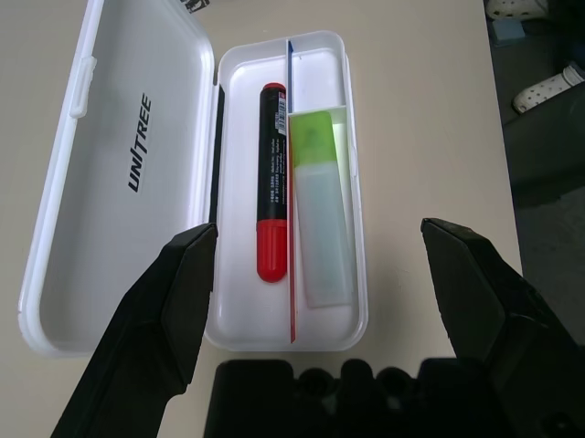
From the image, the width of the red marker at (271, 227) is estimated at 1.6 centimeters.
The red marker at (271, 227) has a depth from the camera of 19.4 centimeters.
